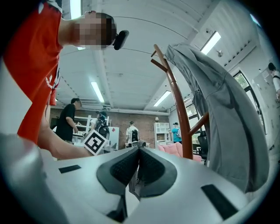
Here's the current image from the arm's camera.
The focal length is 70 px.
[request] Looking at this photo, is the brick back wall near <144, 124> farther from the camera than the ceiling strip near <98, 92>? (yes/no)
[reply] yes
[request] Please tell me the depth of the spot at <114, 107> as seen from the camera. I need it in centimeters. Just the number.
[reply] 388.6
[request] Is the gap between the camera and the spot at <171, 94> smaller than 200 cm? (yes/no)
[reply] no
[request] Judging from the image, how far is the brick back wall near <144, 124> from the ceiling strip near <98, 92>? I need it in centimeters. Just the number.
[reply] 297.0
